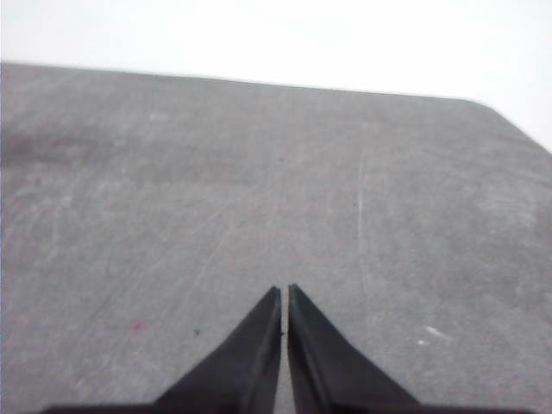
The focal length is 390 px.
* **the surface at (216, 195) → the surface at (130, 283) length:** 12.9 cm.
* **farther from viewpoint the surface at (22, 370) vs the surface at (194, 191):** The surface at (194, 191).
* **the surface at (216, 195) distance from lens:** 37.8 cm.
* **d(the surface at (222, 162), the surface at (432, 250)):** 23.6 cm.
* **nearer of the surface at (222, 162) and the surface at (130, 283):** The surface at (130, 283).
